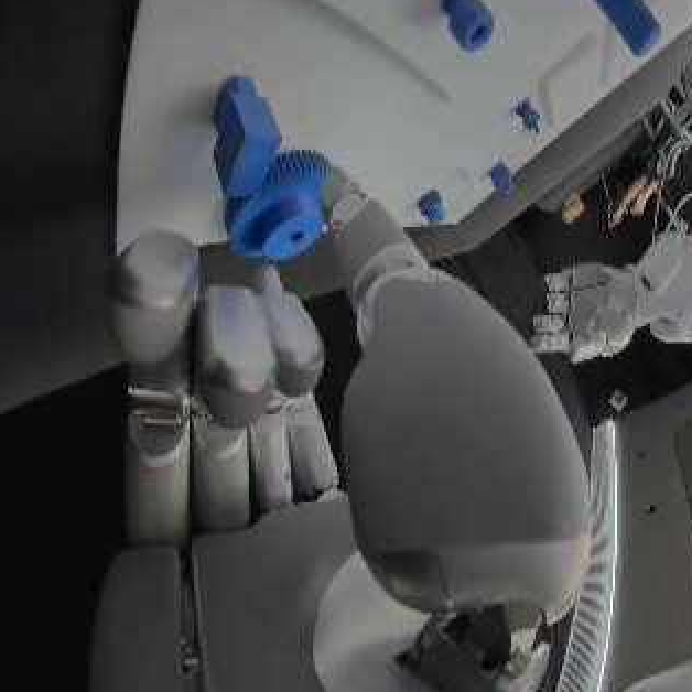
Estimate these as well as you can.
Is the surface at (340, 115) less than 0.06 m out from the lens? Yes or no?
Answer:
No
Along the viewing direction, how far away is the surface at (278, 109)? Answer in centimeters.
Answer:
~9.4 cm
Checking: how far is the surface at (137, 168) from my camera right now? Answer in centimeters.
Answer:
~8.2 cm
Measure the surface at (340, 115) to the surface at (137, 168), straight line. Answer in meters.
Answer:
~0.083 m
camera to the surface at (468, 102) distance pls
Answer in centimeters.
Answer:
~14.1 cm
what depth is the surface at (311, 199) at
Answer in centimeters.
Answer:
~12.7 cm
